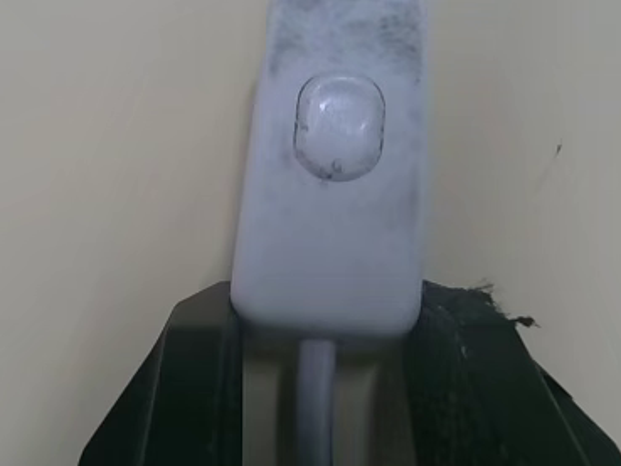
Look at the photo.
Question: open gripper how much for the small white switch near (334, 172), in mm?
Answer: 11 mm.

